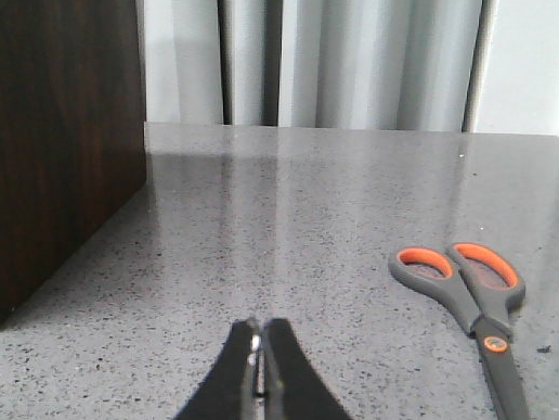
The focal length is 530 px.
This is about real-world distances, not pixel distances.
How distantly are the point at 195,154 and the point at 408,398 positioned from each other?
0.418m

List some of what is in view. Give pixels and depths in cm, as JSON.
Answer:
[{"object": "scissors", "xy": [469, 300], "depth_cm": 30.8}]

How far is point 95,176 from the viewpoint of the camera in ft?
1.277

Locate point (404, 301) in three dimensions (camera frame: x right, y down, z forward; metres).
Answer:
(0.076, 0.055, 0.324)

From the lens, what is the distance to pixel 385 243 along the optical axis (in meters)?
0.398

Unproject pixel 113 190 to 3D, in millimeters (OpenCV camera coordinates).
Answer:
(-134, -16, 425)

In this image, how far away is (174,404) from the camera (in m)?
0.236

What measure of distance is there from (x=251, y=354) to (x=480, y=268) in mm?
306

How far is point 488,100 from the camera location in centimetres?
71.8

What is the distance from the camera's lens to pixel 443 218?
447 millimetres

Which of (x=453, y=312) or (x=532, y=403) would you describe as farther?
(x=453, y=312)

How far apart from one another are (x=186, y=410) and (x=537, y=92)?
740mm

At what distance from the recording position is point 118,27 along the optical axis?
411 mm

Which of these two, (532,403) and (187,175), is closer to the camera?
(532,403)

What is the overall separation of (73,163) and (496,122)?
0.577 m

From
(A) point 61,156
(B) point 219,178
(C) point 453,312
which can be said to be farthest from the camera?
(B) point 219,178

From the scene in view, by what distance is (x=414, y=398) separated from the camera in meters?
0.245

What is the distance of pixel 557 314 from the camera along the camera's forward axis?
0.316 meters
